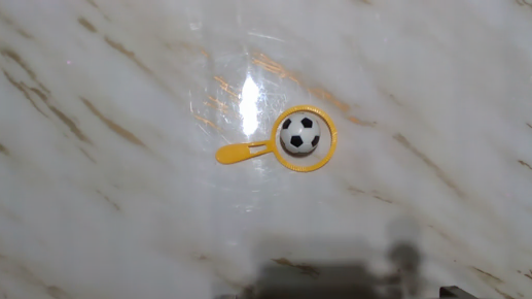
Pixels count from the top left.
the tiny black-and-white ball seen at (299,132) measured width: 1.3 inches
